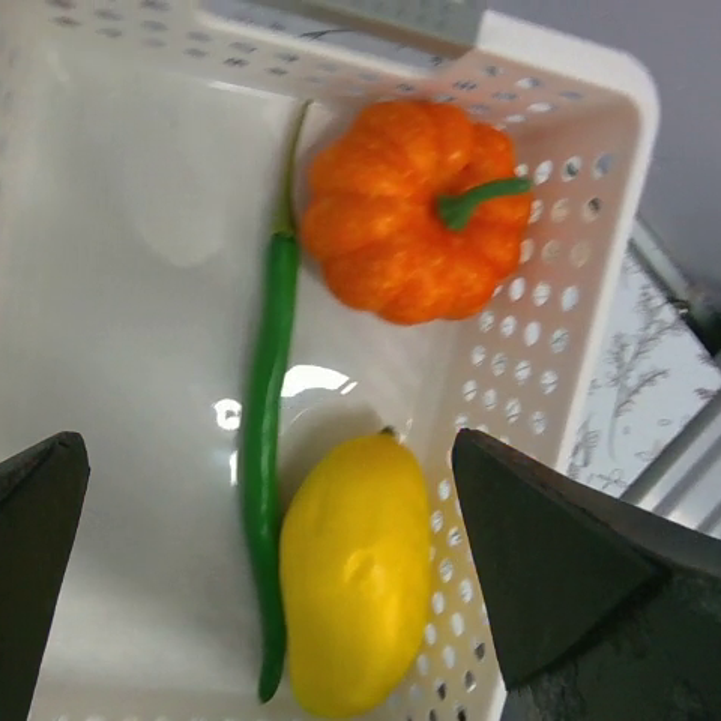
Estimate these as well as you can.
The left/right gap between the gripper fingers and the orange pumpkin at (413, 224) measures 5 cm to the right.
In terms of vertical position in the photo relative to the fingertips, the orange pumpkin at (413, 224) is further up.
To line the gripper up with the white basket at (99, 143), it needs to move 6 cm to the left.
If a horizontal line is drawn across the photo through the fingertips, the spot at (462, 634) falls below it.
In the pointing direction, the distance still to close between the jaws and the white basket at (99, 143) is 14 cm.
